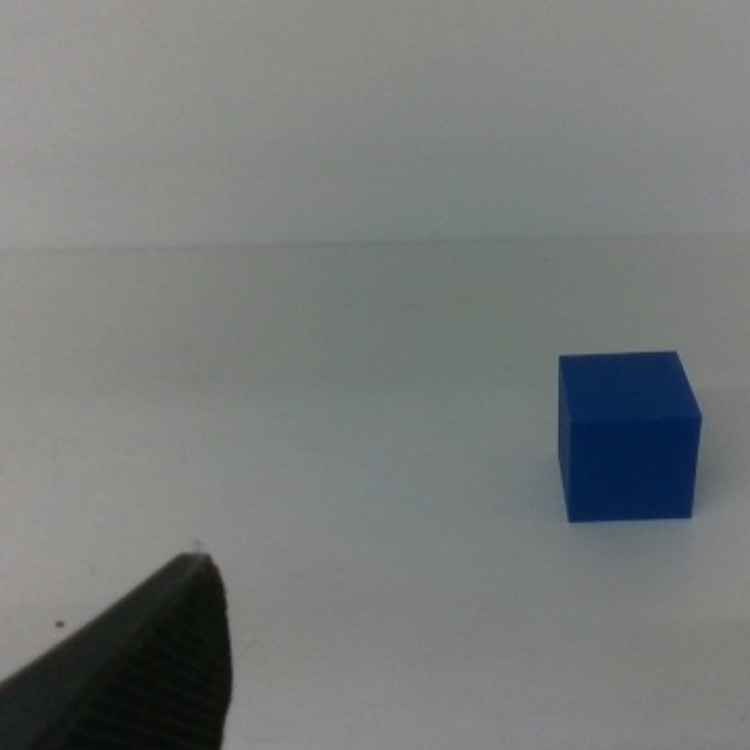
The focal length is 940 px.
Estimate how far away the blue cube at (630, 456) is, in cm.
38.5
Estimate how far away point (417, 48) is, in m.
0.571
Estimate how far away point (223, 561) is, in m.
0.372
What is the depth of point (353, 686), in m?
0.316
